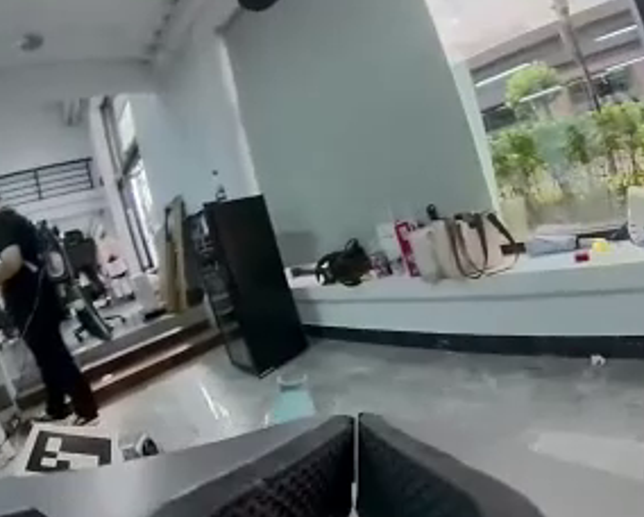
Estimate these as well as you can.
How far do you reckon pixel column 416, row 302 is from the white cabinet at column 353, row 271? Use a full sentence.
I can't find the white cabinet in this picture.
